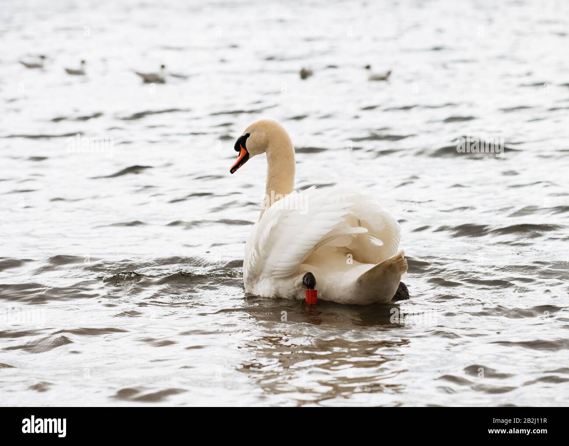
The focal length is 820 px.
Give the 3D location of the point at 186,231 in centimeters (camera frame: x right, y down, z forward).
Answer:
(-125, 11, 1036)

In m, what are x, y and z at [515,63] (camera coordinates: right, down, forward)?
(6.22, -4.28, 21.97)

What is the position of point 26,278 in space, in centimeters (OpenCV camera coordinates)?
(-268, 58, 848)

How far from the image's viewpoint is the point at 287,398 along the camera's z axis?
5246 millimetres

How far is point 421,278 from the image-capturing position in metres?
8.11

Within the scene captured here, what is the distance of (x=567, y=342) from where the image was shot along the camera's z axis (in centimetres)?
597

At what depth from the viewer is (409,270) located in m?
8.42

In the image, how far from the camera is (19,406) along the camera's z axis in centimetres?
527

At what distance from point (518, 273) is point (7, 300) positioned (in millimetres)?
4925

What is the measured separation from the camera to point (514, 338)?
6125 mm

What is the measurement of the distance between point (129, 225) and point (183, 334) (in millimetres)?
4248

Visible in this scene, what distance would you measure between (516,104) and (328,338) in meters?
12.2

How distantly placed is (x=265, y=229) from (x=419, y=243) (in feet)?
9.42

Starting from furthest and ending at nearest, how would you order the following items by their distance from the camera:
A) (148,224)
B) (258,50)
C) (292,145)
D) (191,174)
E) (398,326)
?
(258,50)
(191,174)
(148,224)
(292,145)
(398,326)

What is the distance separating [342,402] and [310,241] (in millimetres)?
1843

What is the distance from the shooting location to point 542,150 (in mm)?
13469

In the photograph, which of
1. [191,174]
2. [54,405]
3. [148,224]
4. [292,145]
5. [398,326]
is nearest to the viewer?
[54,405]

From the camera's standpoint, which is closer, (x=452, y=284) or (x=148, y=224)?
(x=452, y=284)

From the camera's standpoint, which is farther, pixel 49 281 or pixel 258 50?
pixel 258 50

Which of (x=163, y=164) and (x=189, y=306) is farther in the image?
(x=163, y=164)

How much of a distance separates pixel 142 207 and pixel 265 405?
6.82m

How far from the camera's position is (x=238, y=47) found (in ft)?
95.5

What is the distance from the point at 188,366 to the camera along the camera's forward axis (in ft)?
19.3
